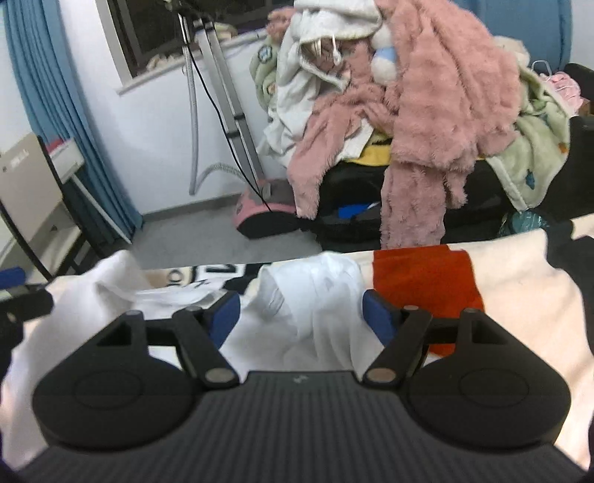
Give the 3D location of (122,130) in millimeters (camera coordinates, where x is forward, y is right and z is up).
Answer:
(1221, -992, 546)

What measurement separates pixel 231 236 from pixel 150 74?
0.930 metres

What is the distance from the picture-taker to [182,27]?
705mm

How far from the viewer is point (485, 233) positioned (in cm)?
88.2

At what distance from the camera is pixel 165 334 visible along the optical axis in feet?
0.262

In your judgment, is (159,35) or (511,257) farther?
(159,35)

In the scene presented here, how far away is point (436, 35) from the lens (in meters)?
0.467

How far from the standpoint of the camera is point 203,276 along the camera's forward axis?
28.1 centimetres

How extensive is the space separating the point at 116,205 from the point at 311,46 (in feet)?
4.862

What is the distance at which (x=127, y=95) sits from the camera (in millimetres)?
1102

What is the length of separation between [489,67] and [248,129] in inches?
35.88

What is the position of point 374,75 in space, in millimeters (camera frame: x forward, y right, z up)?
(625, 190, 401)

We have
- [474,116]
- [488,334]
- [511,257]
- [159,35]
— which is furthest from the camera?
[159,35]

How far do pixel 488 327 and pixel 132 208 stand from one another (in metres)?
1.868

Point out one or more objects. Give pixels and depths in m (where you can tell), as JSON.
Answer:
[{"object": "folding desk", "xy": [30, 178]}, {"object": "shirt", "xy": [311, 293], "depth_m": 0.165}]

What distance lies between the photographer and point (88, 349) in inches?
2.10

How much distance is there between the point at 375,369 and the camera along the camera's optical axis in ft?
0.194
